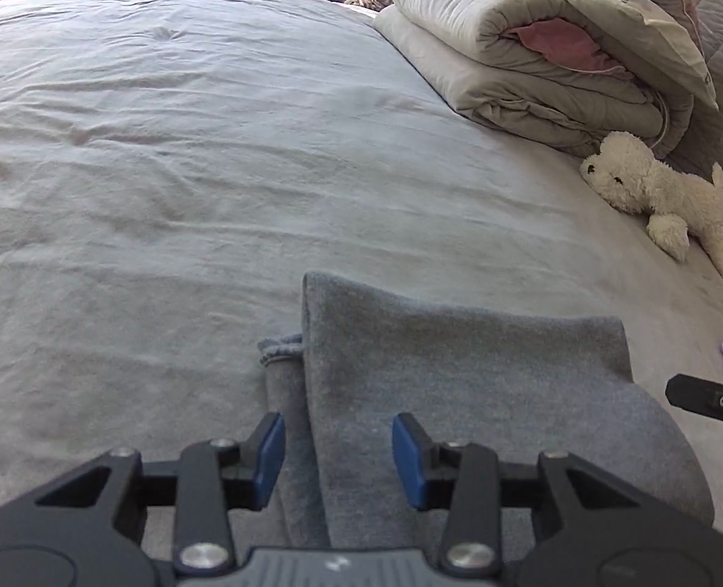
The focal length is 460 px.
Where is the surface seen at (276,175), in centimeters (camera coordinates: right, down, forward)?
(-7.0, -9.8, 36.4)

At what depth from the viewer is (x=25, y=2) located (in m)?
0.671

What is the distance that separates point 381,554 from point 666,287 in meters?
0.550

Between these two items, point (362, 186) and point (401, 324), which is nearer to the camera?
point (401, 324)

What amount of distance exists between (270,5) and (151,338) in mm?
1033

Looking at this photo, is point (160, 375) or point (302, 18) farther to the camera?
point (302, 18)

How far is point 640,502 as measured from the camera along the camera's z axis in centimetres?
6.8

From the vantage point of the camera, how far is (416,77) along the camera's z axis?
2.439ft

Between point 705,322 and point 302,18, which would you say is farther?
point 302,18

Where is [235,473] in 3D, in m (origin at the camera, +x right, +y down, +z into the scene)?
(-0.028, 0.040, 0.093)

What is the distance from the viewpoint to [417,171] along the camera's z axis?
1.459 feet

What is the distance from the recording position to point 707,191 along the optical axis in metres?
0.563

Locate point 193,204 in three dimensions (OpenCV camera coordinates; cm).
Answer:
(-11.9, -6.5, 30.7)

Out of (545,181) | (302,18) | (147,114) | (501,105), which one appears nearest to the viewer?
(147,114)

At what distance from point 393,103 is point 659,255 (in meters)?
0.416

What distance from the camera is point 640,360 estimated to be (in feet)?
1.146

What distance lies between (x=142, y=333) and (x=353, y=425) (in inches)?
4.73

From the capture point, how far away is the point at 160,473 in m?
0.086

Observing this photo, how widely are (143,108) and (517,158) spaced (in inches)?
18.34

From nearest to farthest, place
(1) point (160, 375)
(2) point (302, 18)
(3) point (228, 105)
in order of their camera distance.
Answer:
(1) point (160, 375)
(3) point (228, 105)
(2) point (302, 18)

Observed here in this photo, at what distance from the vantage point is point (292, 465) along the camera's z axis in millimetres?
182

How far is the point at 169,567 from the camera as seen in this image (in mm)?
55

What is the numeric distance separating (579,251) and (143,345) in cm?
41.9
